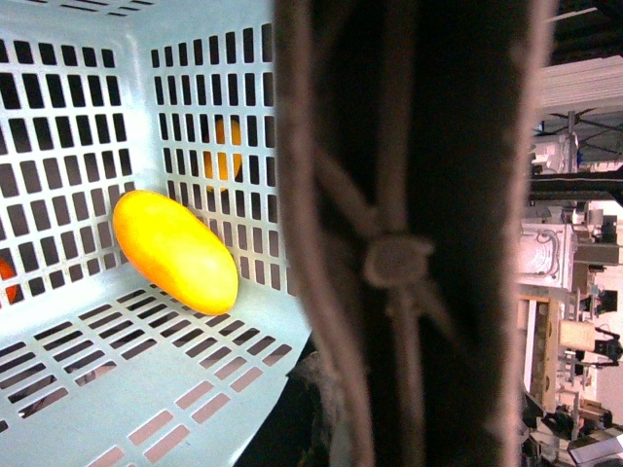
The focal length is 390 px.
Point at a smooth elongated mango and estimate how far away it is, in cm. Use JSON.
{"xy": [165, 242], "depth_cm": 29.3}
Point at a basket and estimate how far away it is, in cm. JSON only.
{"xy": [120, 377], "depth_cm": 24.8}
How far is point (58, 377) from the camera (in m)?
0.25
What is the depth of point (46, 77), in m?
0.26
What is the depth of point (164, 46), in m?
0.28
